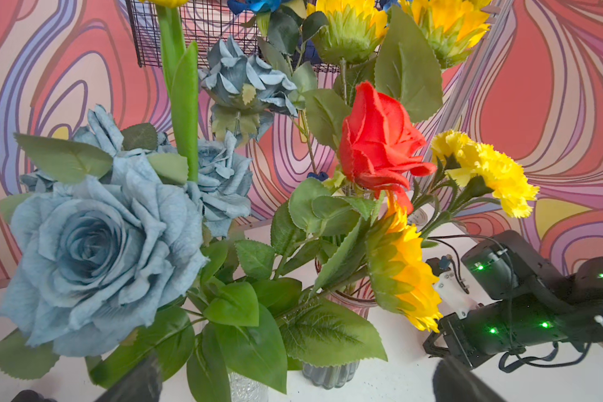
how much sideways and how much vertical for the gripper to target the red rose
(Unit: centimeters) Answer in JSON. Positive means right and up. Answer: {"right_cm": 5.2, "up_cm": 4.9}
left/right distance from the fingertips to the yellow sunflower near (403, 278)
(Unit: centimeters) Answer in JSON. Use signs: + is right. Answer: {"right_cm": 6.7}
Along the approach vector, what's the offset from the TCP to the yellow sunflower near (403, 278)? (Unit: centimeters) Answer in JSON. Answer: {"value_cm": 7.5}
Does the TCP fall short of the red rose after 30 cm along its heading? Answer in JSON. Answer: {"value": false}
